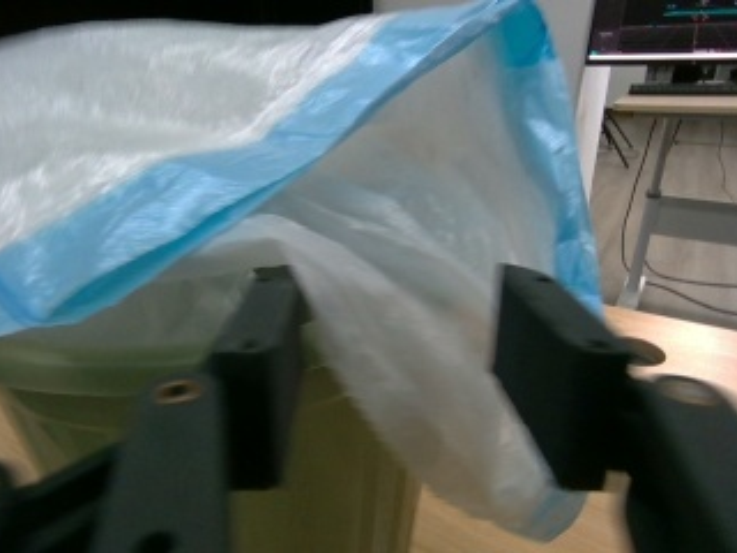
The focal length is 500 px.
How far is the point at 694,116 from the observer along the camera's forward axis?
1272 mm

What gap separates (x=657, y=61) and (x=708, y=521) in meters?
1.859

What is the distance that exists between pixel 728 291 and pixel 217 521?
2290 millimetres

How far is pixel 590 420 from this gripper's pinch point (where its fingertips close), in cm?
4.7

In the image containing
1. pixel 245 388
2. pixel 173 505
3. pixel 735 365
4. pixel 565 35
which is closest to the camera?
pixel 173 505

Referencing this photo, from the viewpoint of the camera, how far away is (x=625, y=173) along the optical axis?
348.6 centimetres

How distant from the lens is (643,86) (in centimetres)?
154.2

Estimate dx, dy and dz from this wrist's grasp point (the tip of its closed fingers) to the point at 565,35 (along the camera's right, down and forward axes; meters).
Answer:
(0.622, -0.777, 1.493)

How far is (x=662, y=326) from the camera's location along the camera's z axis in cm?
51.0

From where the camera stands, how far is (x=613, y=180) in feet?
10.931

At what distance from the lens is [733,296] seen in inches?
73.51

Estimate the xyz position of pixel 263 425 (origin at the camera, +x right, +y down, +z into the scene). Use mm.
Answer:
(-16, 23, 76)

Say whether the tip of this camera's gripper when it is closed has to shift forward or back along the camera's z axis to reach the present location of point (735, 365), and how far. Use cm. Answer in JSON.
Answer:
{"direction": "forward", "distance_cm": 33.4}

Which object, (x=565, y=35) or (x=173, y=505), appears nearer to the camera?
(x=173, y=505)

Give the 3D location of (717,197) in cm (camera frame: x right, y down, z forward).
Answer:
(204.4, -46.7, 296.7)

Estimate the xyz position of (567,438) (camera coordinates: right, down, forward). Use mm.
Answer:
(32, 26, 80)

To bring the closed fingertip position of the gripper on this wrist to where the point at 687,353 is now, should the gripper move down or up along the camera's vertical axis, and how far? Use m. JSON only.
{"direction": "down", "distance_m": 0.062}

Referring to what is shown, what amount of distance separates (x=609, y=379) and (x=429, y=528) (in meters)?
0.261

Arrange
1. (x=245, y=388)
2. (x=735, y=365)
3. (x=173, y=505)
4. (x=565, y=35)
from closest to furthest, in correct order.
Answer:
(x=173, y=505) < (x=245, y=388) < (x=735, y=365) < (x=565, y=35)

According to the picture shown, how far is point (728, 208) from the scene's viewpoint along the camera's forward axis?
5.319ft

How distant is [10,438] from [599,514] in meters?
0.420

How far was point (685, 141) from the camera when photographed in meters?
4.352

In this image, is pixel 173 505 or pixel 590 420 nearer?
pixel 173 505

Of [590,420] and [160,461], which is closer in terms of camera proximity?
[160,461]

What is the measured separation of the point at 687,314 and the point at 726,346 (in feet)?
4.889

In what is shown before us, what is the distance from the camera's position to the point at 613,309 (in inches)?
21.31
